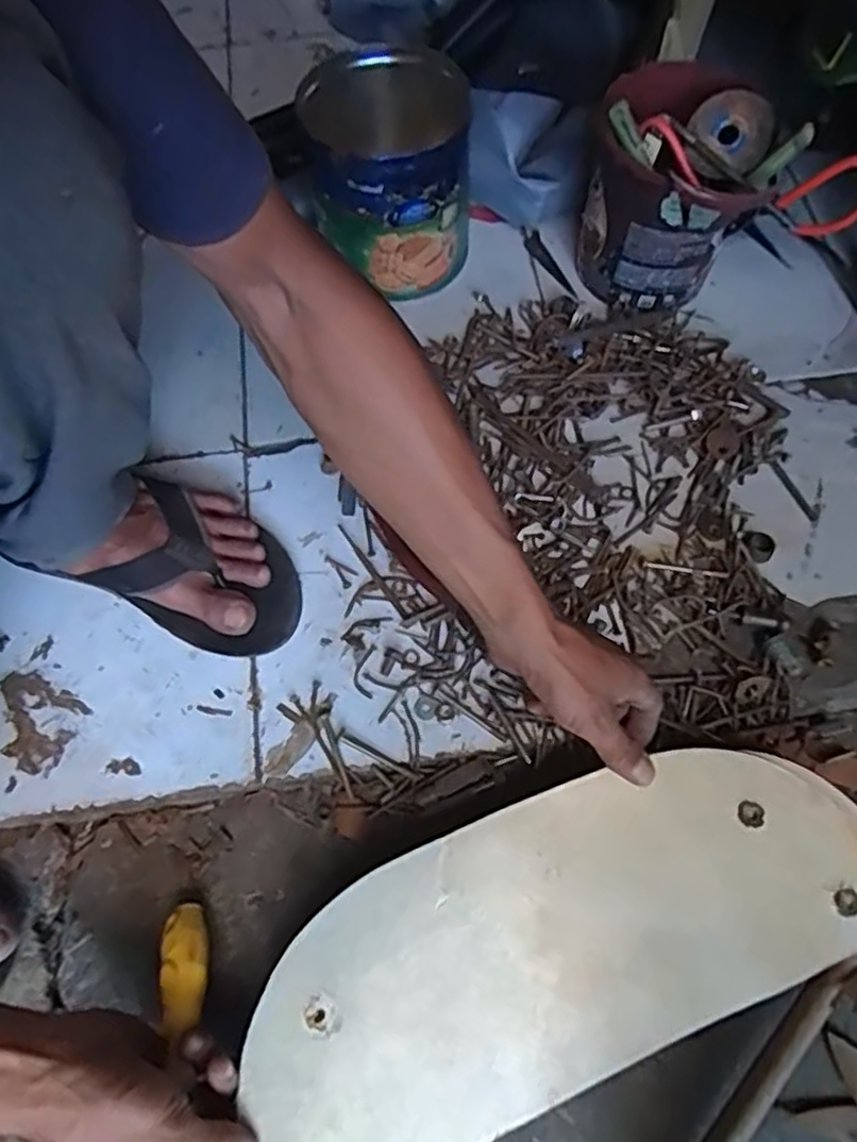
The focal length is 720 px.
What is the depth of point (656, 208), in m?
0.59
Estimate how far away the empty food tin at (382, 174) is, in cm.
67.2
